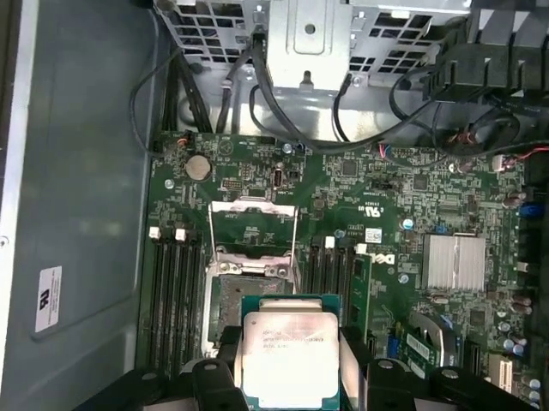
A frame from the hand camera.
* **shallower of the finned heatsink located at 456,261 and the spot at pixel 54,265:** the spot at pixel 54,265
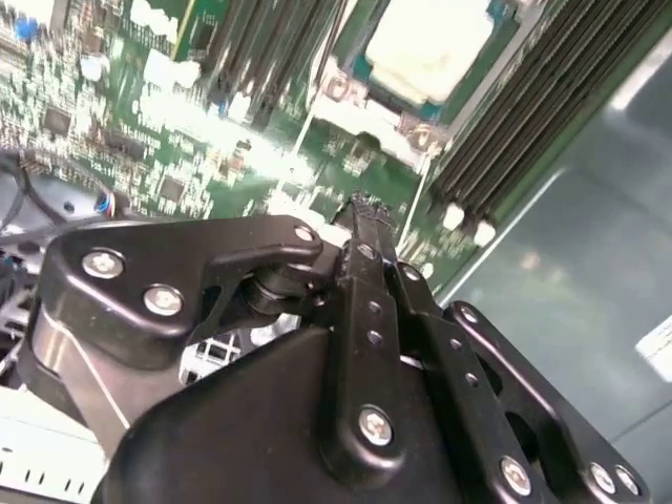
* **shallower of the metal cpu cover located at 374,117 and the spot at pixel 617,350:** the spot at pixel 617,350
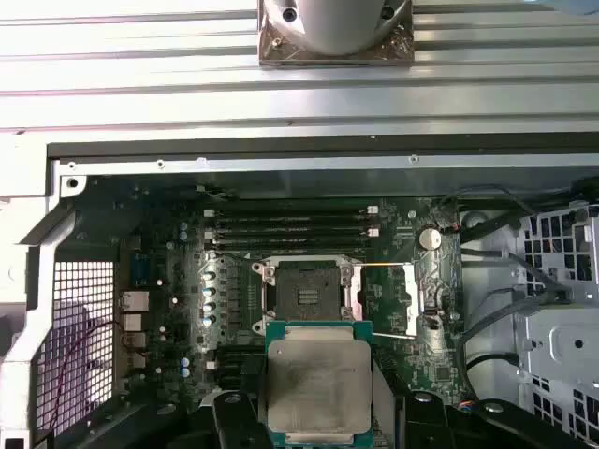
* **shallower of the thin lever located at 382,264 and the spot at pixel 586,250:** the spot at pixel 586,250
